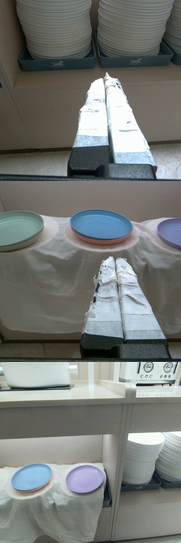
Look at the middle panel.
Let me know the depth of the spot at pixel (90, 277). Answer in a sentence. The z-distance from the camera to the spot at pixel (90, 277) is 44.2cm.
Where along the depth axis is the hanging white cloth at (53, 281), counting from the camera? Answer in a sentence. The hanging white cloth at (53, 281) appears at a camera distance of 43.9cm.
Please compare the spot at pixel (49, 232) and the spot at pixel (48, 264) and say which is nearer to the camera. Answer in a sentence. The nearer to the camera, of the spot at pixel (49, 232) and the spot at pixel (48, 264), is the spot at pixel (48, 264).
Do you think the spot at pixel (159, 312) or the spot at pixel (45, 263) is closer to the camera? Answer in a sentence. Of the two, the spot at pixel (159, 312) and the spot at pixel (45, 263), the one nearest the camera is the spot at pixel (45, 263).
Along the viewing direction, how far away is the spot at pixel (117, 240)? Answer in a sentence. The z-distance from the camera to the spot at pixel (117, 240) is 45.6cm.
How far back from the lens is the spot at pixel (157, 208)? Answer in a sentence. The spot at pixel (157, 208) sits 68.4cm from the camera.
